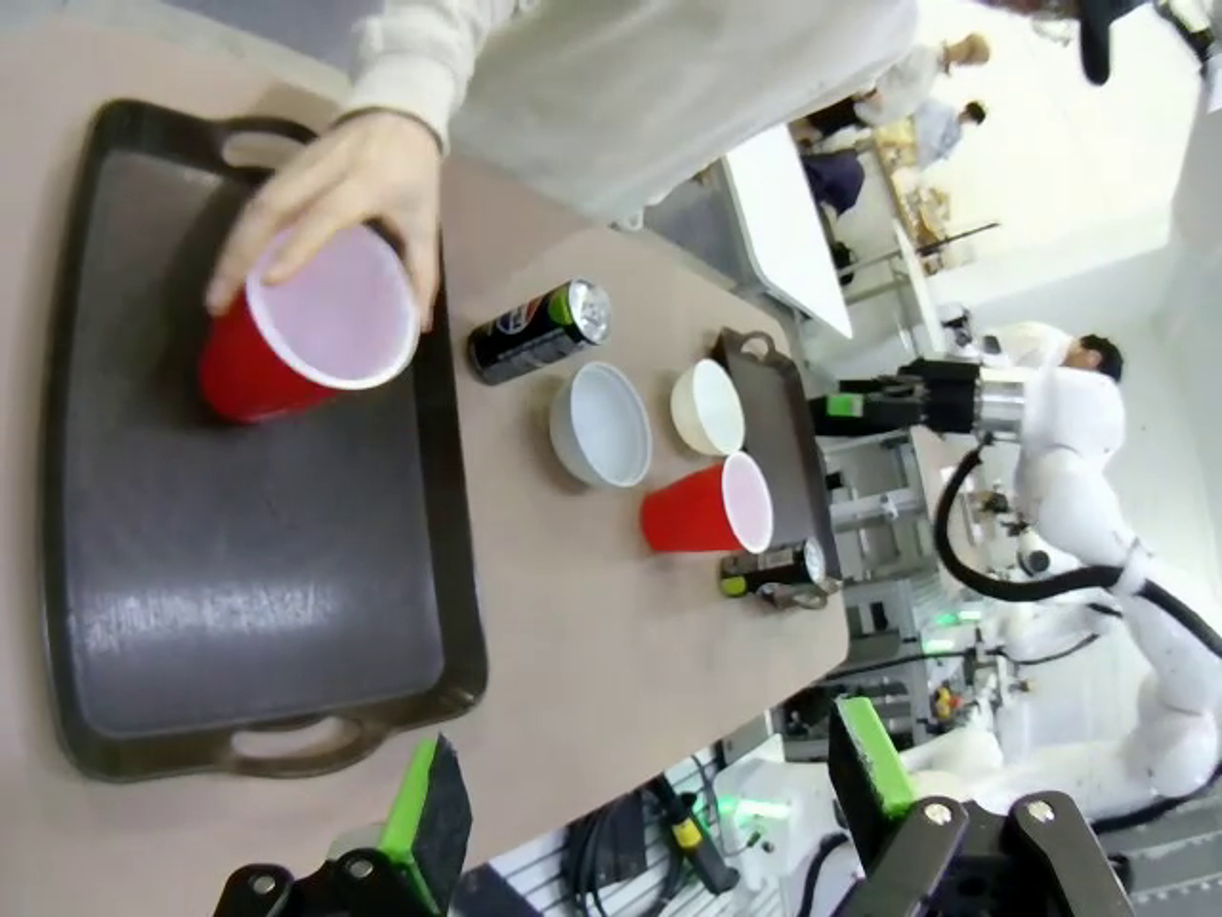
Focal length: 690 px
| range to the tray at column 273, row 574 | 0.365 m |
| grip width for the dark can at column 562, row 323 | 0.048 m |
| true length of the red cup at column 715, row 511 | 0.127 m |
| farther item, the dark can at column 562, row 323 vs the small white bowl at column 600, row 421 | the small white bowl |
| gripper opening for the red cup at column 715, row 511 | 0.078 m |
